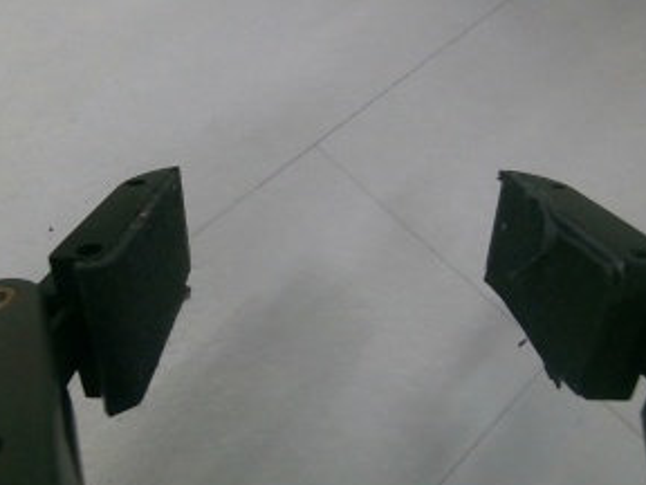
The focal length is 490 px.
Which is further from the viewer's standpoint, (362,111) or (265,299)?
(362,111)

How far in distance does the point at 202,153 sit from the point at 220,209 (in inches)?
0.88

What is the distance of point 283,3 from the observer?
0.188 m

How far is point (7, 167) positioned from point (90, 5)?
7.6 centimetres

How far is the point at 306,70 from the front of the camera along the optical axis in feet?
0.569

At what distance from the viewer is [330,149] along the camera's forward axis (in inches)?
6.25

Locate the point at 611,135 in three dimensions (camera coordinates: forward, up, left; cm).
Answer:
(16.1, 3.5, -9.3)

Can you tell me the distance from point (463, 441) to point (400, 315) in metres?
0.035

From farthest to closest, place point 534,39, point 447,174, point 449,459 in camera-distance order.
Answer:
point 534,39
point 447,174
point 449,459

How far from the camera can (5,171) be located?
155mm

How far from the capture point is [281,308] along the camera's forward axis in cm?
13.5

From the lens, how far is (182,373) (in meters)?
0.127

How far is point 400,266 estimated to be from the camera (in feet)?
0.462

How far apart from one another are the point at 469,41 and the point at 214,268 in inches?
4.85

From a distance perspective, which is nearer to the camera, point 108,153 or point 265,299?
point 265,299

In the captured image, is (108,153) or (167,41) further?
(167,41)

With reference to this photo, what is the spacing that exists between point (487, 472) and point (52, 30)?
8.18 inches

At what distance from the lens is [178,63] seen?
0.175 metres

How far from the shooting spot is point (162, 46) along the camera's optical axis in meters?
0.179

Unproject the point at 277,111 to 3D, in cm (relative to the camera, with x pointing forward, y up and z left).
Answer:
(16.6, 4.5, 1.6)

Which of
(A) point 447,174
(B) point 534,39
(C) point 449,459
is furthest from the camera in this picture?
(B) point 534,39

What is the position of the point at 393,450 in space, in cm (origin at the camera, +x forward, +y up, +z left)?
(11.9, -5.1, -1.7)

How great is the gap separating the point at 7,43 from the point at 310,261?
0.477 feet
